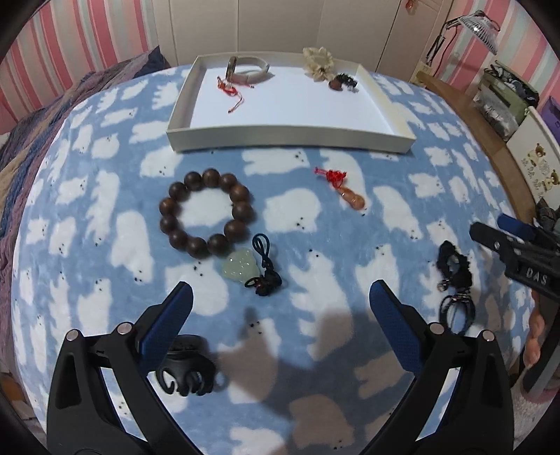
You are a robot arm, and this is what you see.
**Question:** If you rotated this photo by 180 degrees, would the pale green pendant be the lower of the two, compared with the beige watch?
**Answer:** No

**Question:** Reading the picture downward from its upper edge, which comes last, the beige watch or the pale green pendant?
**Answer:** The pale green pendant

